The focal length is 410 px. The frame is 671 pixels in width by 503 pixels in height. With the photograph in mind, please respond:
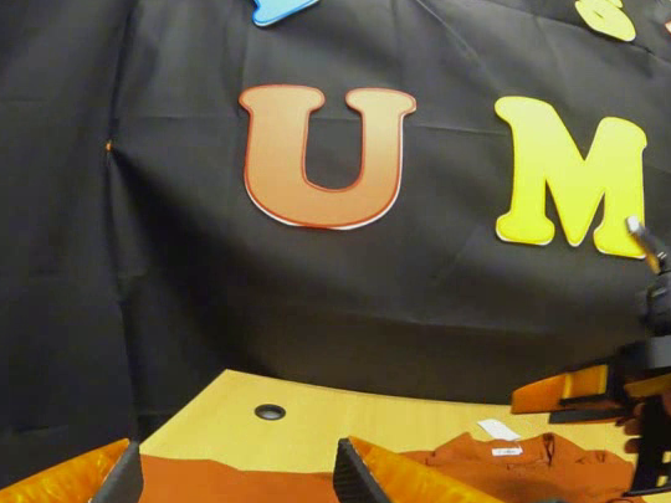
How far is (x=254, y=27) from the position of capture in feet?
2.245

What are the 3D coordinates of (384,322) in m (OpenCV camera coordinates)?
(0.088, 0.136, 0.676)

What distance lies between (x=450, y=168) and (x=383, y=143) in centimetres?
12.3

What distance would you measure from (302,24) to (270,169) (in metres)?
0.358

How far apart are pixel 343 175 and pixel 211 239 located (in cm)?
26.7

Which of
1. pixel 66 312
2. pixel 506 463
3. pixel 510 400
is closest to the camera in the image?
pixel 506 463

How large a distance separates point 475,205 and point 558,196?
0.167 metres

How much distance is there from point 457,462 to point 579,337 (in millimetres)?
370

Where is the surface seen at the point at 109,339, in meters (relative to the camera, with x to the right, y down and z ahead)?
(-0.421, 0.188, 0.645)

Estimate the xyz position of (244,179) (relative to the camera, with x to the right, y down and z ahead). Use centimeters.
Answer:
(-15.8, -14.8, 68.5)

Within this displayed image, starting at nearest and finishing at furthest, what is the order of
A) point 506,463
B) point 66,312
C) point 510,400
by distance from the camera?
point 506,463 < point 66,312 < point 510,400

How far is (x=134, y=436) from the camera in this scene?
0.650 m

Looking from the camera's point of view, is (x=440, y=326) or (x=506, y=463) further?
(x=440, y=326)

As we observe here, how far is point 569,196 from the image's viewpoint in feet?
2.050

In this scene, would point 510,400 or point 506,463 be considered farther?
point 510,400

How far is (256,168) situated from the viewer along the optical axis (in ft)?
2.237

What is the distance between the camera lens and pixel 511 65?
0.626m

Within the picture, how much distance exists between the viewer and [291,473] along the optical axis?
0.425m

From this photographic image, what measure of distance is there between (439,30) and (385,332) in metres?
0.652

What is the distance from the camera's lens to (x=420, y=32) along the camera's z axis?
0.647m

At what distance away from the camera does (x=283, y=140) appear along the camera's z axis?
2.218 ft

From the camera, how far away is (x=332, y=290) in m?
0.679

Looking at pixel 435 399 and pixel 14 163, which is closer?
pixel 14 163
